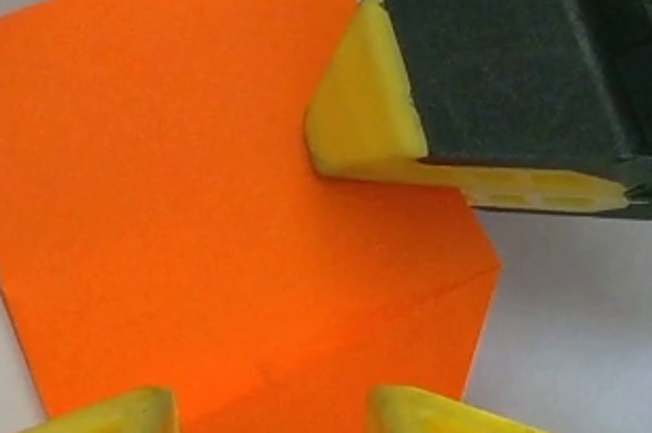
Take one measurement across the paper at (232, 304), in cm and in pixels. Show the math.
True size ≈ 9.9 cm
Endpoints: (34, 382), (471, 212)
Size in the image = √((471 - 34)² + (382 - 212)²) = 469 px
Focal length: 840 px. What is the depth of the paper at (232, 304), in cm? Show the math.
Distance from the camera = focal length · true size / size in the image = 840 · 9.9 / 469 = 17.7 cm
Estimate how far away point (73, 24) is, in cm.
19.9
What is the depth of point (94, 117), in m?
0.192
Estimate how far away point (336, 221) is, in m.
0.178
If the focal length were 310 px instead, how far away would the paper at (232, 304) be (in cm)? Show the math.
Distance from the camera = focal length · true size / size in the image = 310 · 9.9 / 469 = 6.5 cm
